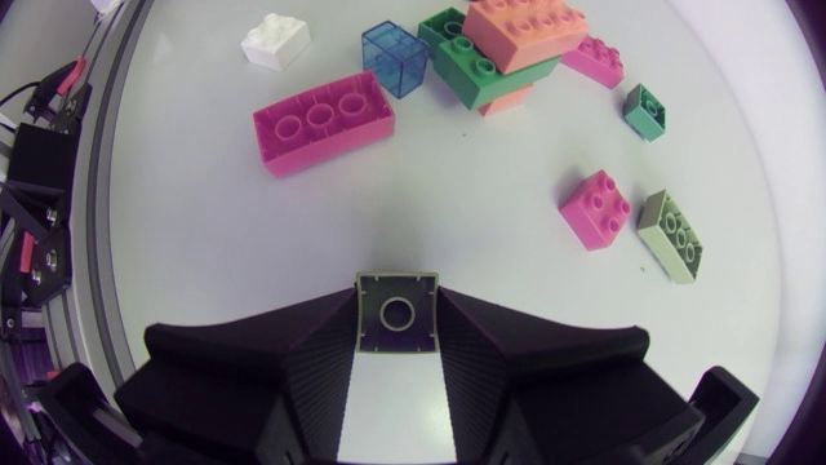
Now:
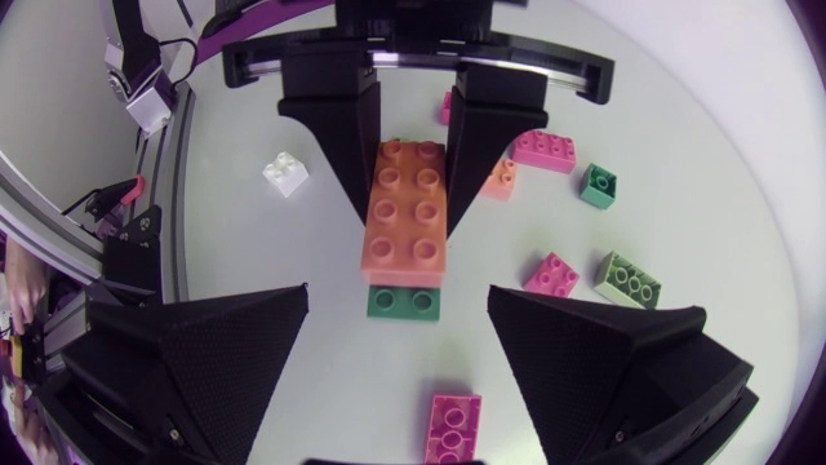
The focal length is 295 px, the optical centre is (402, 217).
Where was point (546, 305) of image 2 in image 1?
on the gripper
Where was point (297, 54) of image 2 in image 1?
moved
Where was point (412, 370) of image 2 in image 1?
hidden
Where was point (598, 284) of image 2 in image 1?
[643, 228]
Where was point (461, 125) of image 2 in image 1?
moved
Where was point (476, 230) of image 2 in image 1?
[504, 123]
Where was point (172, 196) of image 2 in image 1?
[110, 77]
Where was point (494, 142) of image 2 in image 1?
moved
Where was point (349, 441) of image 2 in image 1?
hidden
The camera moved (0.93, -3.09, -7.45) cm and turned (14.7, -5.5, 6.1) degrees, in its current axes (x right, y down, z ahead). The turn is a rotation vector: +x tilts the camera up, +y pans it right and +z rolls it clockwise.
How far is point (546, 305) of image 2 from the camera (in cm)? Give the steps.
Match in image 1: it moves with the camera, so can't triangulate
Depth by eye ≈ 7.0 cm
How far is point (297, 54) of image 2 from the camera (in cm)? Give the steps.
Match in image 1: it moved, so can't triangulate
Depth by eye ≈ 8.7 cm
